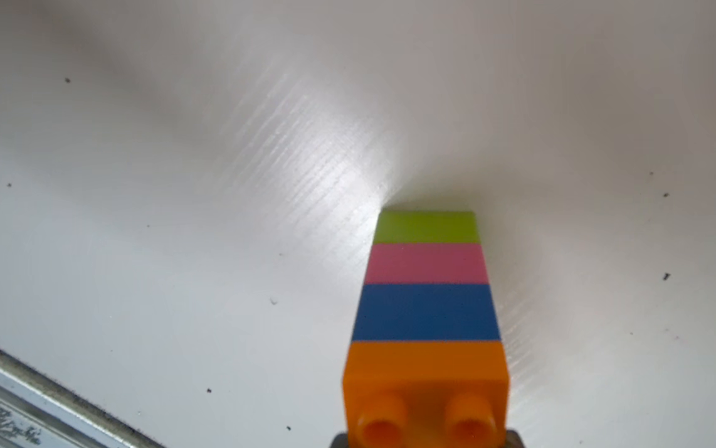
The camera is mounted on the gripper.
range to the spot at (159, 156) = 0.15m
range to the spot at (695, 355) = 0.15m
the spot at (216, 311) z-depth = 0.17m
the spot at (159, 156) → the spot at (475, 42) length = 0.10m
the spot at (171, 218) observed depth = 0.15m
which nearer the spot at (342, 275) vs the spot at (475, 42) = the spot at (475, 42)
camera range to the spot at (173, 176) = 0.15m
